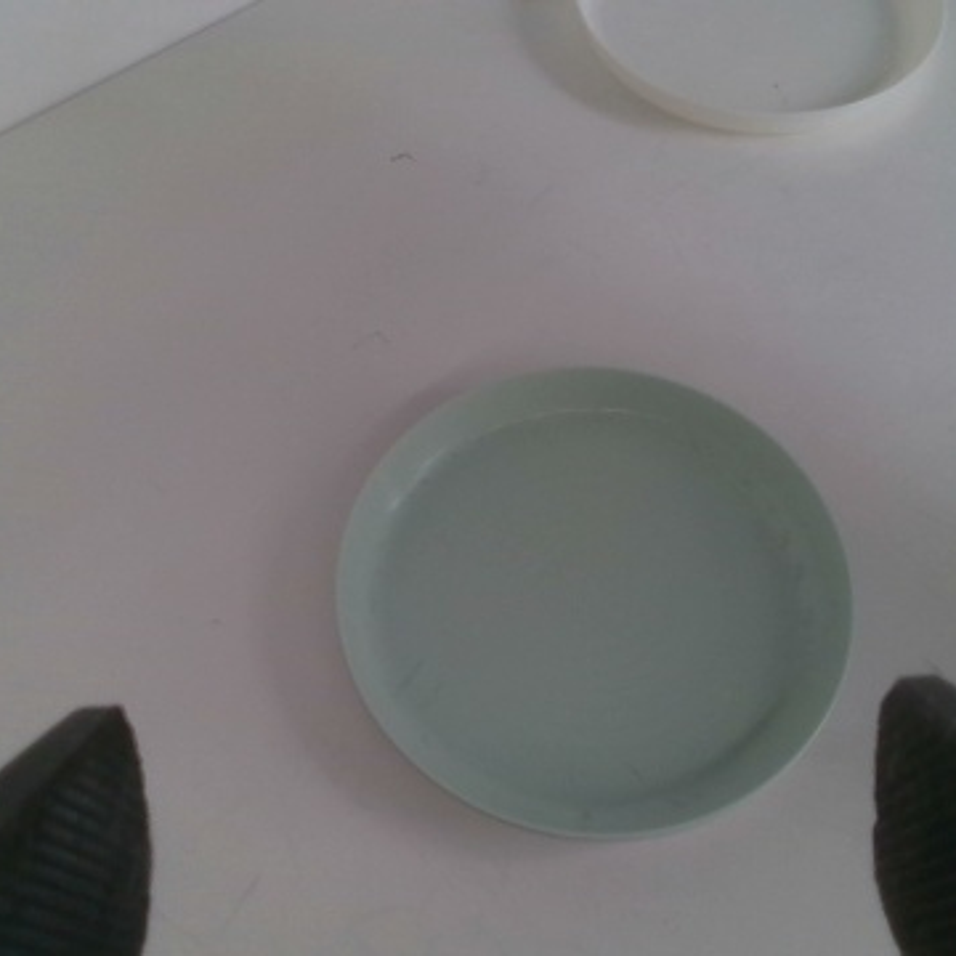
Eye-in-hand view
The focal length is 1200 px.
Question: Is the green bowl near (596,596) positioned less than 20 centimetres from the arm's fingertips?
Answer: No.

